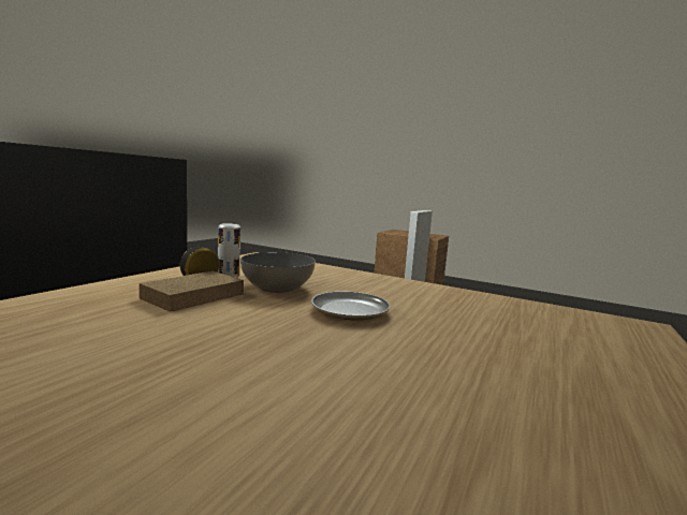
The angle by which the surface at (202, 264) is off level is 90 degrees.
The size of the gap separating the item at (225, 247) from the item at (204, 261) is 0.013 m.
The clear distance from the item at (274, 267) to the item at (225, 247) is 0.040 m.
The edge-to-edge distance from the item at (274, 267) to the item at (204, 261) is 0.062 m.
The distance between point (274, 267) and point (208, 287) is 0.137 m.
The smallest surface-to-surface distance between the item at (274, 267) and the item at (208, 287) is 0.015 m.
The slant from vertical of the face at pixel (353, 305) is 88 degrees.
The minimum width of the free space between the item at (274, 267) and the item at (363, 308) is 0.066 m.
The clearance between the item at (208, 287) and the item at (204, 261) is 0.012 m.
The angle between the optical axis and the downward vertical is 79 degrees.
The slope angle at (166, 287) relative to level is 1 degree.
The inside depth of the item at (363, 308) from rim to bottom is 0.016 m.
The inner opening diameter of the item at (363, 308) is 0.153 m.
